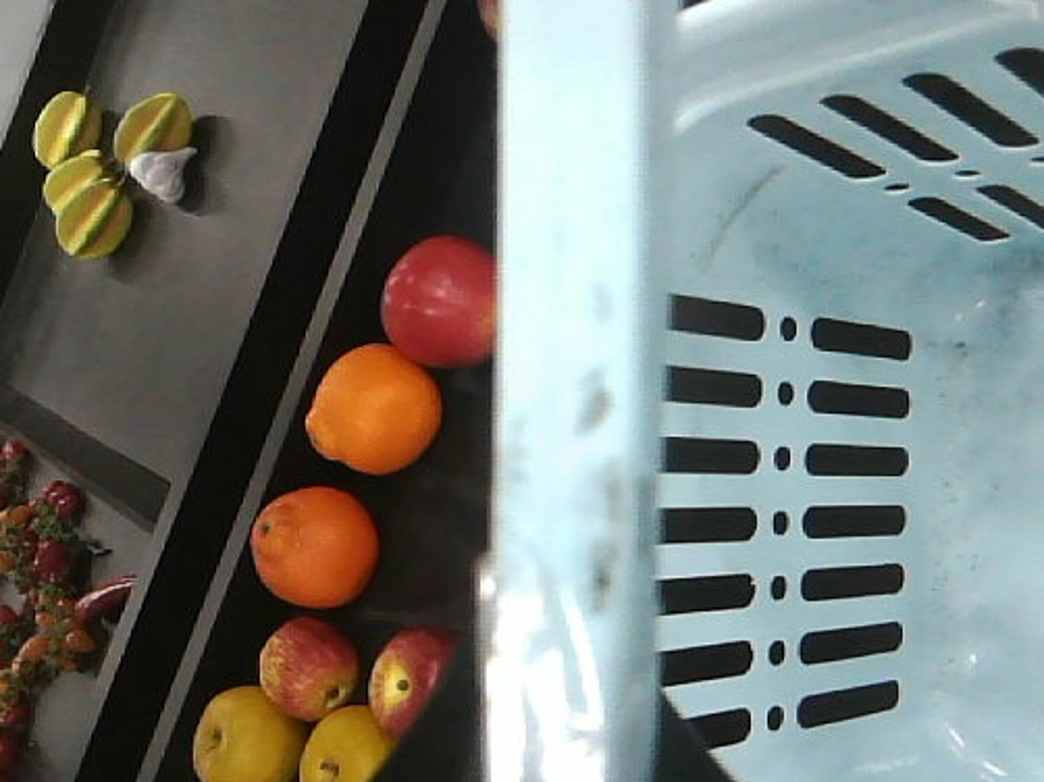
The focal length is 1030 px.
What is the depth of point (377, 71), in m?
0.871
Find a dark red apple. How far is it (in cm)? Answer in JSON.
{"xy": [308, 658], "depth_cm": 72.6}
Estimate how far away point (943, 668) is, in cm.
30.3
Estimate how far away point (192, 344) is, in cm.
103.0
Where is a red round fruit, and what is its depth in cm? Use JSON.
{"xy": [437, 298], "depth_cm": 69.1}
